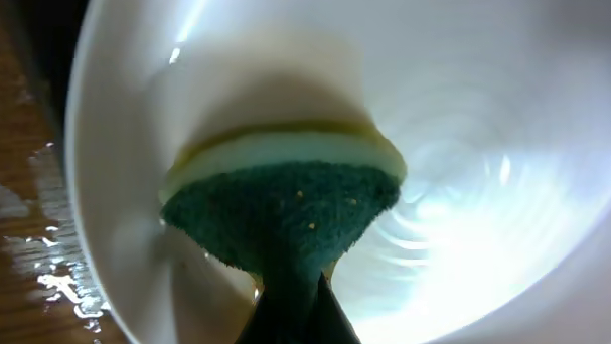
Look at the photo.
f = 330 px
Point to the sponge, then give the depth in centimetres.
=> x=280, y=195, 7.6 cm
